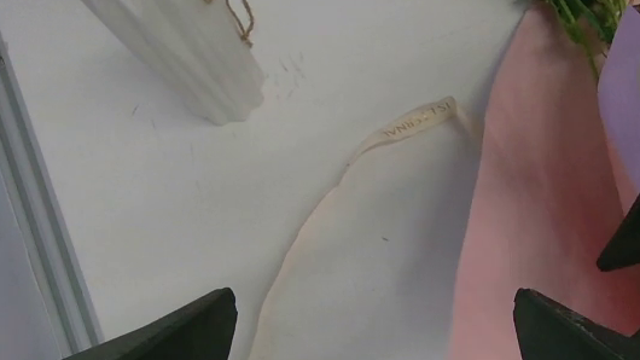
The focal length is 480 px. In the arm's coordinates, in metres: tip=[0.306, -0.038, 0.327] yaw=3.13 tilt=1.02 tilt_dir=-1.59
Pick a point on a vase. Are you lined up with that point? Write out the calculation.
Vase: at (172, 33)
Spot straight below the gripper: (374, 306)
Gap right in the picture ≈ -0.134 m
Gap up in the picture ≈ 0.180 m
Picture right, in the arm's axes = (cos(yaw), sin(yaw)) = (cos(3.13), sin(3.13)) = (-1.000, 0.012)
Picture up, in the arm's axes = (-sin(yaw), cos(yaw)) = (-0.012, -1.000)
Move = gap right × picture right + gap up × picture up = -0.134 × (-1.000, 0.012) + 0.180 × (-0.012, -1.000) = (0.132, -0.182) m
New position = tip + move = (0.306, -0.038) + (0.132, -0.182) = (0.438, -0.220) m
Distance to move = √(0.132² + (-0.182)²) = 0.225 m
Lined up (within 0.02 m)? 0.225 ≥ 0.02, so no
